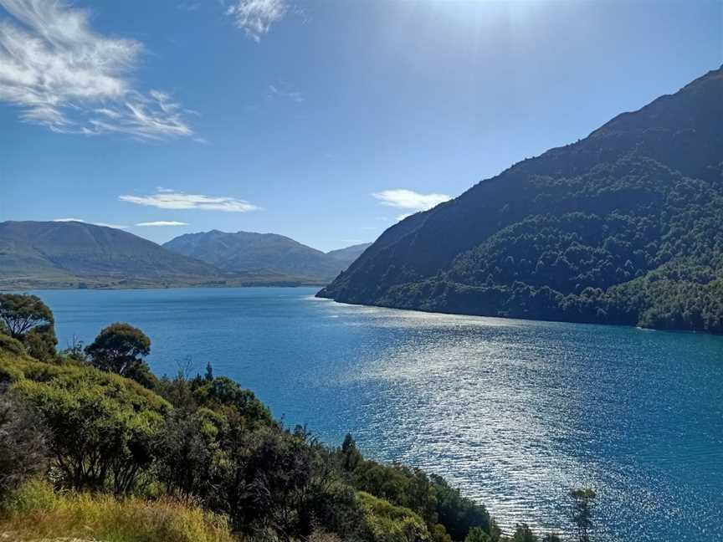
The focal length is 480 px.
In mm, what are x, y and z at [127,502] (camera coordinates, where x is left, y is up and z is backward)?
(6007, -5942, -12211)

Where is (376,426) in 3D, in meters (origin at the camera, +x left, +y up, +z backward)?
(-2.03, -20.40, -62.50)

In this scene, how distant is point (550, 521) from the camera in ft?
128

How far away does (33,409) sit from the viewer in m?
15.0

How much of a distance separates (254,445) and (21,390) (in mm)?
9600

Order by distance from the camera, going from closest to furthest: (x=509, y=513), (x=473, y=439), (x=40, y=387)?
(x=40, y=387), (x=509, y=513), (x=473, y=439)

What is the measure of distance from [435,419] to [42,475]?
5584 cm

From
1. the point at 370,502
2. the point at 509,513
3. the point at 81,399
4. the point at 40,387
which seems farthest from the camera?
the point at 509,513

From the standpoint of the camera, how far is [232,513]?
19.2 meters

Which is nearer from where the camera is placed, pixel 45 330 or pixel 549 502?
pixel 549 502

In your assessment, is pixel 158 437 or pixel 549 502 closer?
pixel 158 437

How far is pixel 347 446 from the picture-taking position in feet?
153

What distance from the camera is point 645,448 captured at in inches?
2079

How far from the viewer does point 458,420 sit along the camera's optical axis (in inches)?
2496

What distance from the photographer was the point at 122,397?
26406 millimetres

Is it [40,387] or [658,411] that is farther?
[658,411]

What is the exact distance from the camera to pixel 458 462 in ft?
166

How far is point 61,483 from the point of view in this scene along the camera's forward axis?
637 inches

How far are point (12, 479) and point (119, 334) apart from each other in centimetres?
6215

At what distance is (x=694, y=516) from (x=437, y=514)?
21147 mm

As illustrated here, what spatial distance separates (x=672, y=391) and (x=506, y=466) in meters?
42.7

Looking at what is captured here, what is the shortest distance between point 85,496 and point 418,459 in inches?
1734

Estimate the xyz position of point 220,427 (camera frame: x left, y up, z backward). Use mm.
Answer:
(9693, -10787, -32688)
